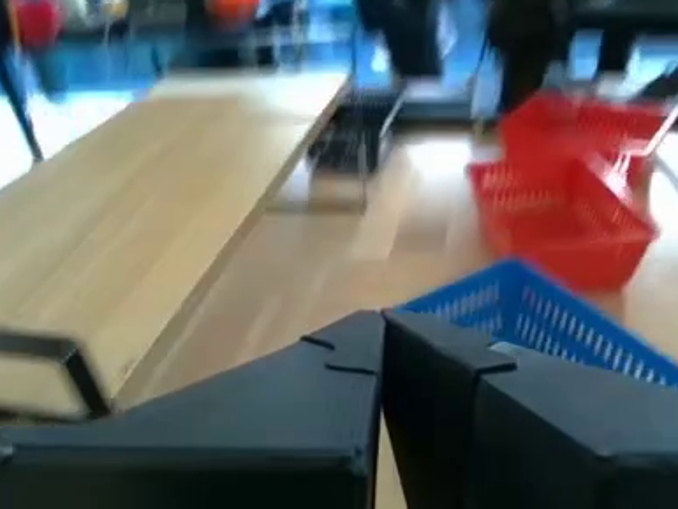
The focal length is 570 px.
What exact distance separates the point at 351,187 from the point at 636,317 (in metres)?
0.349

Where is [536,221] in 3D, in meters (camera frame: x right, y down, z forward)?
(0.191, -0.033, 0.558)

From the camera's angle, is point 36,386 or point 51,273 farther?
point 51,273

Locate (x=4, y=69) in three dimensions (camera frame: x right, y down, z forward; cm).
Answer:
(-135.3, -74.7, 223.8)

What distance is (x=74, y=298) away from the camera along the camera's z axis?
265mm

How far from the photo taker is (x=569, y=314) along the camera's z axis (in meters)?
0.382

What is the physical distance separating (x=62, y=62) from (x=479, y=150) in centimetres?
193.7

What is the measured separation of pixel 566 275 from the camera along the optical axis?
0.462m

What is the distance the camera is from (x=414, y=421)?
0.266ft

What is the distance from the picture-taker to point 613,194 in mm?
505

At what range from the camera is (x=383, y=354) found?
8.4 centimetres

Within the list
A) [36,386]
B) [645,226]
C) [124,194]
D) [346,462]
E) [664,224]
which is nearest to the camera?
[346,462]

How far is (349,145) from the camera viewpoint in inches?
28.24

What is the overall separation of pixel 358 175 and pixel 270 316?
11.23 inches

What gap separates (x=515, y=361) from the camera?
0.234ft

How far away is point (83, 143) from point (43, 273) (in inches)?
8.20

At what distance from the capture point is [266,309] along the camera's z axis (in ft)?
1.586

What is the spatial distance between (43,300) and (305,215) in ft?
1.245

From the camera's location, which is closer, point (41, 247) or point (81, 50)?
point (41, 247)

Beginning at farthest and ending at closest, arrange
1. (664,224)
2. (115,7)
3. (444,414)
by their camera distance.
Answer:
(115,7) → (664,224) → (444,414)

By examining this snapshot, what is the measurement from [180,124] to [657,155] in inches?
21.47

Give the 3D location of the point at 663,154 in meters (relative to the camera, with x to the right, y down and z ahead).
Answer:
(0.382, -0.119, 0.674)

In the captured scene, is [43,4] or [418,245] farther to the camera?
[43,4]
